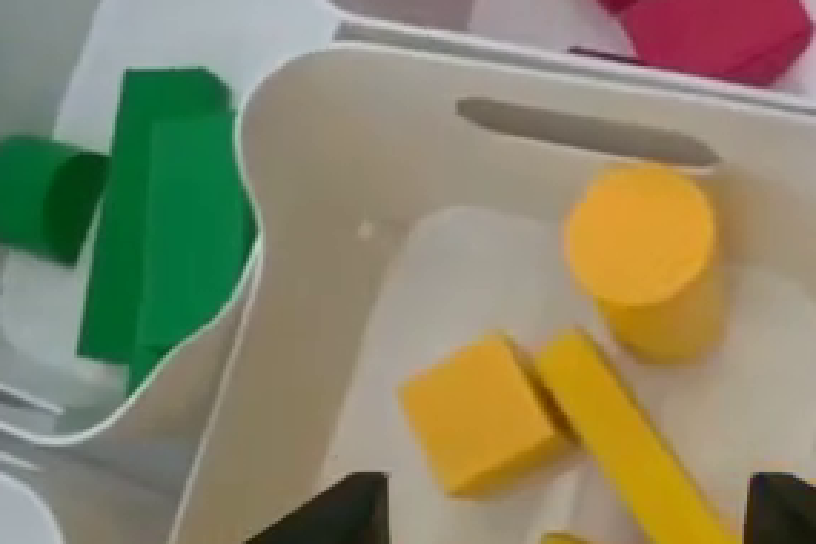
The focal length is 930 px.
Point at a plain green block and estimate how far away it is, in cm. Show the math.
Location: (38, 184)
Edge pixels: (18, 246), (53, 140)
Size in the image = √((53 − 18)² + (246 − 140)²) = 112 px
True size ≈ 3.5 cm
Depth = focal length × true size ÷ size in the image = 930 × 3.5 ÷ 112 = 29.1 cm
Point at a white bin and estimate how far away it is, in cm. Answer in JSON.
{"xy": [428, 156], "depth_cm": 22.9}
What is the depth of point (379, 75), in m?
0.195
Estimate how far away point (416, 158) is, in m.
0.232
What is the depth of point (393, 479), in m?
0.255
